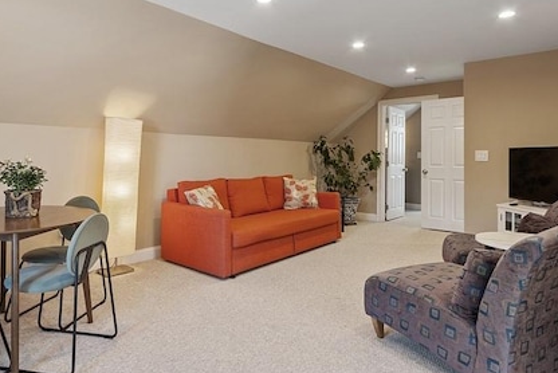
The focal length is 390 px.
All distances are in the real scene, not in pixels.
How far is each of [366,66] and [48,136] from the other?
4016 mm

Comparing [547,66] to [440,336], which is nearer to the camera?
[440,336]

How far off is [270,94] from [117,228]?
257 centimetres

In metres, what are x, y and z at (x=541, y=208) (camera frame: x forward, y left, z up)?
(4.48, -2.67, -0.20)

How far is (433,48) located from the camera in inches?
182

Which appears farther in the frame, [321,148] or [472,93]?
[321,148]

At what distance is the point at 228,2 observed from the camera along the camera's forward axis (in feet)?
9.74

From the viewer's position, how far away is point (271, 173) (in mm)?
6246

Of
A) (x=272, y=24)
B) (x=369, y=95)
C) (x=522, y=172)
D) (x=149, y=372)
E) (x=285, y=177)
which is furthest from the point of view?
(x=369, y=95)

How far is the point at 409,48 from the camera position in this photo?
4.59 metres

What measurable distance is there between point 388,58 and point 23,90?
13.4 feet

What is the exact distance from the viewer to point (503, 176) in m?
5.20

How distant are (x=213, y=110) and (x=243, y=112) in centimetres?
52

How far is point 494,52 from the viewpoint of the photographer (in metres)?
4.89

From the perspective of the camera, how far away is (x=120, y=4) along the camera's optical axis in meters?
2.76

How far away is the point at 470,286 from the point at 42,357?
237cm

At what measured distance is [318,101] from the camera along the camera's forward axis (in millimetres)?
5940

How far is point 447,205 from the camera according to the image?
6.45m

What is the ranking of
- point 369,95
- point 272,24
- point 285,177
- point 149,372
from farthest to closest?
point 369,95
point 285,177
point 272,24
point 149,372

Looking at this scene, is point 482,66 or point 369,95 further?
point 369,95

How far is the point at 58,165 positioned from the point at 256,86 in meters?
2.45

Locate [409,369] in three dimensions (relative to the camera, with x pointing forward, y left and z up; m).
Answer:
(2.36, -0.70, -1.00)

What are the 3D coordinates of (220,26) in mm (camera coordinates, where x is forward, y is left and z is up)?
(3512, 553, 1505)
